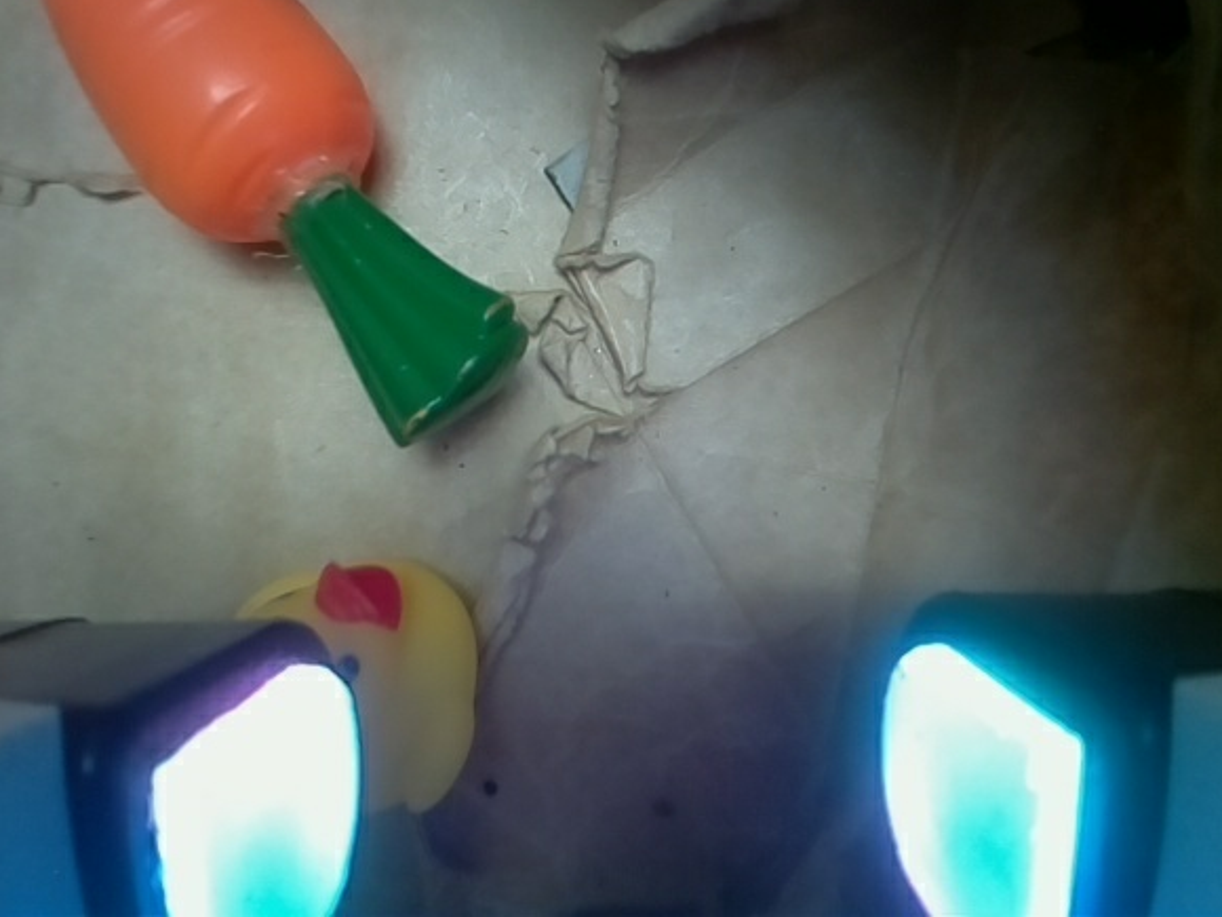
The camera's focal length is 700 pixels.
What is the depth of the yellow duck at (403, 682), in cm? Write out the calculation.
Real size: about 2.9 cm
Opposite edges: (324, 567), (460, 765)
Size in the image = sqrt((460 - 324)^2 + (765 - 567)^2) = 240 px
Depth = focal length * real size / size in the image = 700 * 2.9 / 240 = 8.5 cm
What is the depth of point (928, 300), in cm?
9.9
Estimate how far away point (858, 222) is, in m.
0.100
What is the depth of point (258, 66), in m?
0.077
